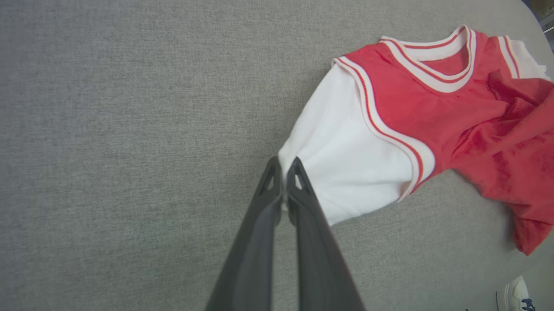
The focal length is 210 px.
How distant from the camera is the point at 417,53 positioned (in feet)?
0.738

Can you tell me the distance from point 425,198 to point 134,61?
27.5 centimetres

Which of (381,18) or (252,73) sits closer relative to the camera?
(252,73)

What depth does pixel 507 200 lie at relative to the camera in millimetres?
229

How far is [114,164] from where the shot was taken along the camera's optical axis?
135 mm

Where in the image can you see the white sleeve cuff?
(313, 166)

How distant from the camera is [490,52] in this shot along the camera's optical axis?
0.270m

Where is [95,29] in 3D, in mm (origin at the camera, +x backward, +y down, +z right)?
(-146, -86, -131)

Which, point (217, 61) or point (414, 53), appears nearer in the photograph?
point (217, 61)

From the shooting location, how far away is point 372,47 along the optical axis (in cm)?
20.5

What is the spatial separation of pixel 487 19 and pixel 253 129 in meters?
0.420

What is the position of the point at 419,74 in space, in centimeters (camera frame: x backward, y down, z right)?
(-21.6, -7.6, 14.9)

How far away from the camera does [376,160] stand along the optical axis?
160 millimetres

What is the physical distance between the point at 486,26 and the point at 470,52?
11.4 centimetres

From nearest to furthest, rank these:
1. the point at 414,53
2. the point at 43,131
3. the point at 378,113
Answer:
the point at 43,131
the point at 378,113
the point at 414,53

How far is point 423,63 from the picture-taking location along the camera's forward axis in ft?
0.742

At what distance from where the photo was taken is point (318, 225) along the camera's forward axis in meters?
0.067

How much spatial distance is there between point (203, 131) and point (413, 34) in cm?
25.3
